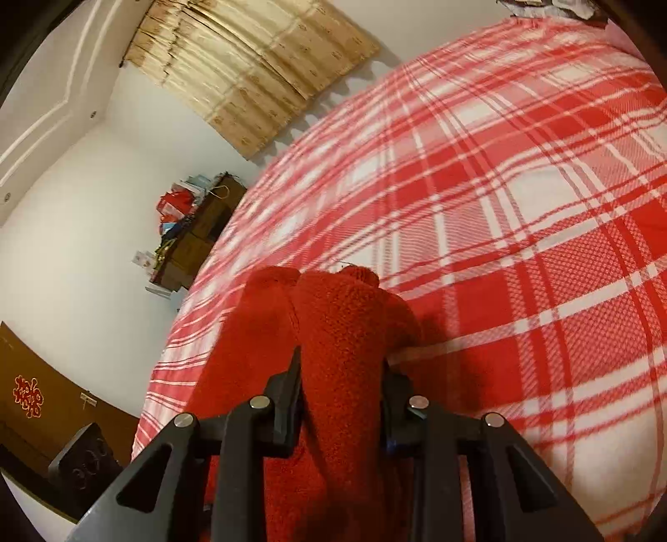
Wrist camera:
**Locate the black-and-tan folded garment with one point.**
This photo doesn't show any black-and-tan folded garment.

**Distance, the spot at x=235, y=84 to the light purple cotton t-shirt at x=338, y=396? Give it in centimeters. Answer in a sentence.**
I'd need a view that shows the light purple cotton t-shirt, and this one doesn't.

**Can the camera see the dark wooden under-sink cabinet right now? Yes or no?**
no

